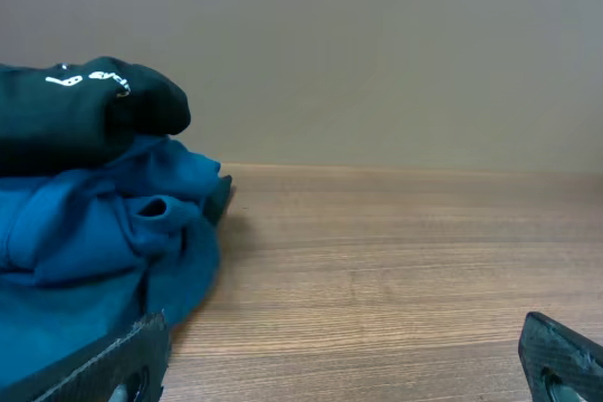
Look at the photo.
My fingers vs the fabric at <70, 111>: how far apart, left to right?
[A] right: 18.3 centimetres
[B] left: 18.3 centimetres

[B] left: 18.3 centimetres

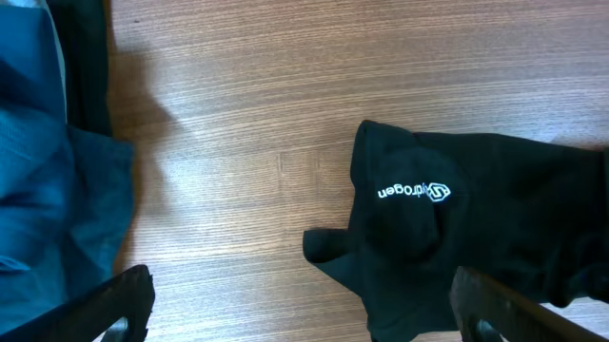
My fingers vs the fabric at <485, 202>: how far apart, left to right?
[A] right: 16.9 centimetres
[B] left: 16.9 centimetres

[A] right: 16.9 centimetres

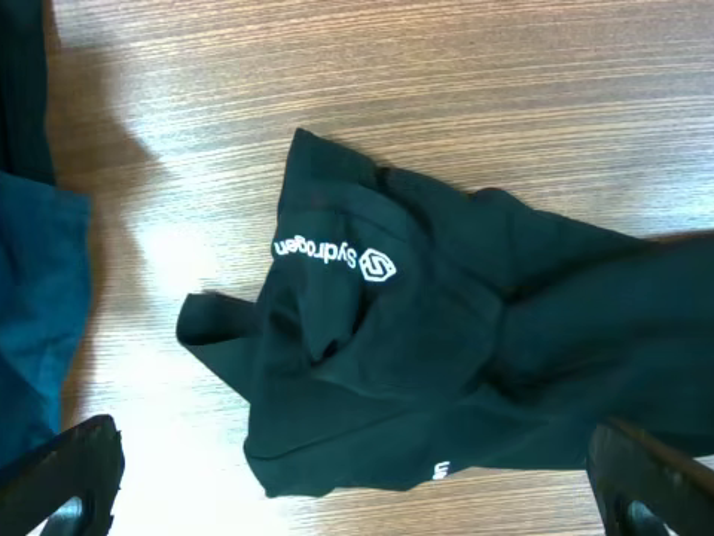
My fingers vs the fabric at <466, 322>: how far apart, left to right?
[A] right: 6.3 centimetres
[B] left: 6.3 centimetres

[A] right: 6.3 centimetres

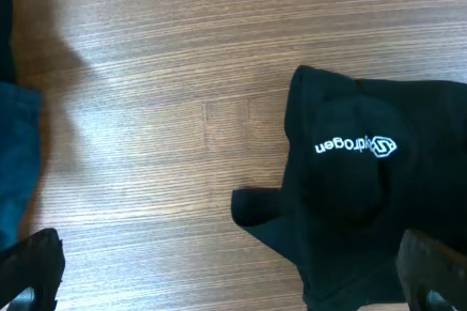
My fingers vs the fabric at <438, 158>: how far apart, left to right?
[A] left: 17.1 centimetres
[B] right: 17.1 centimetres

[B] right: 17.1 centimetres

